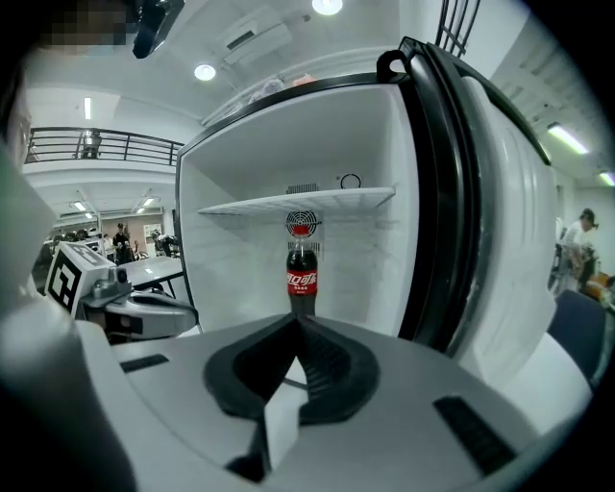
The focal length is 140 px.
At what distance from the camera does the fridge @ [241, 164] appear? Answer in a sentence.
Answer: It's 0.272 m away.
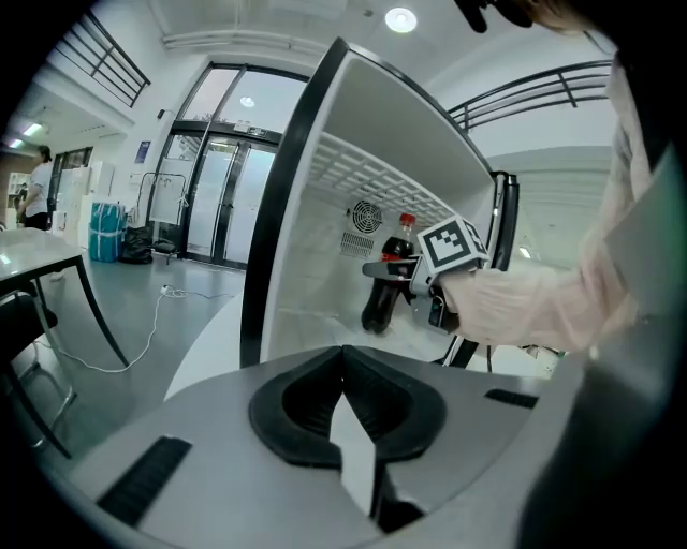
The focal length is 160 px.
At what distance from the camera does the fridge @ [323, 226] appear? Answer in a sentence.
Answer: It's 0.354 m away.
